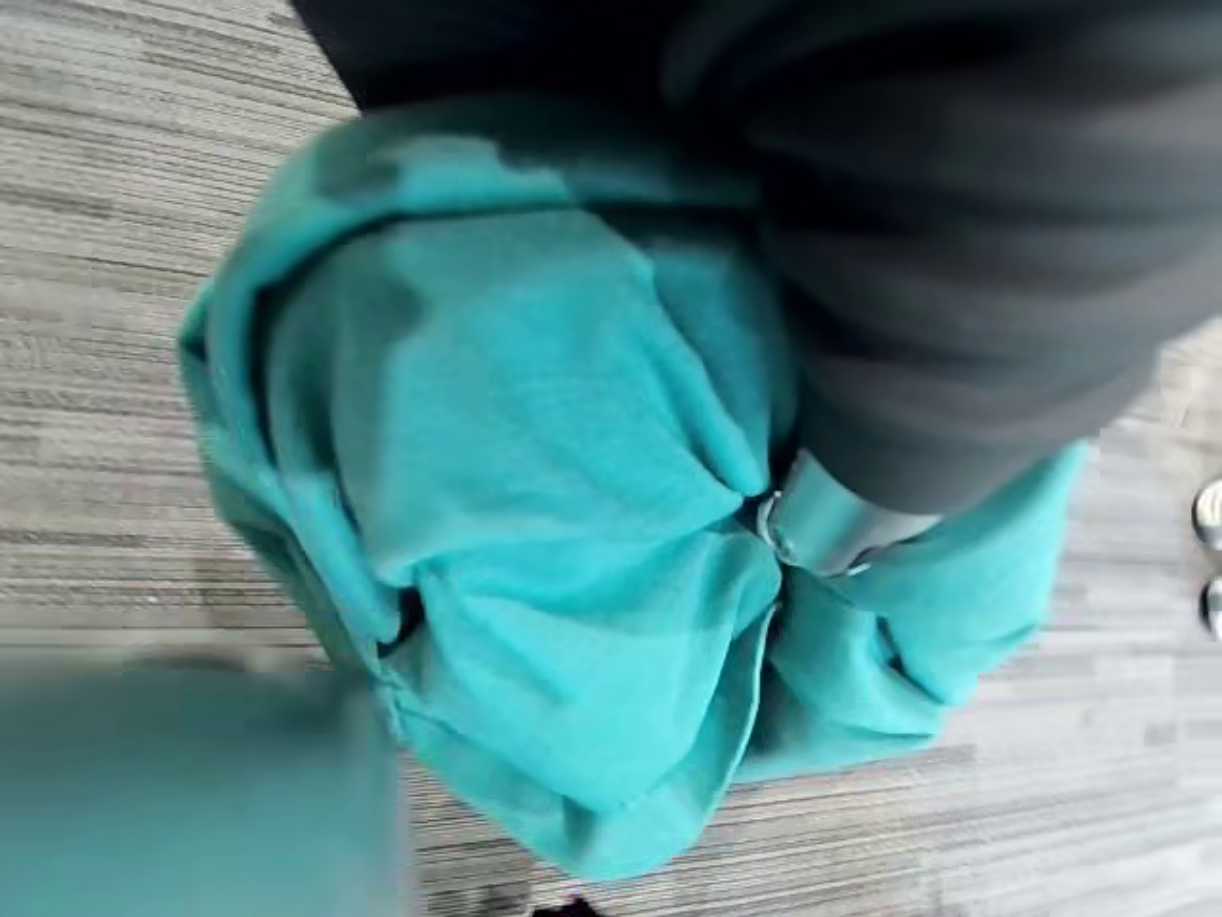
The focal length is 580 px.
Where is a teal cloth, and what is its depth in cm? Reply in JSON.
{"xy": [489, 367], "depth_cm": 7.5}
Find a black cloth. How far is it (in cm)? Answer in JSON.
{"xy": [990, 220], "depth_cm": 5.7}
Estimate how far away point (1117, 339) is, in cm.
6.5
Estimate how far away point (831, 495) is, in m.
0.09
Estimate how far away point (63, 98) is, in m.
0.51
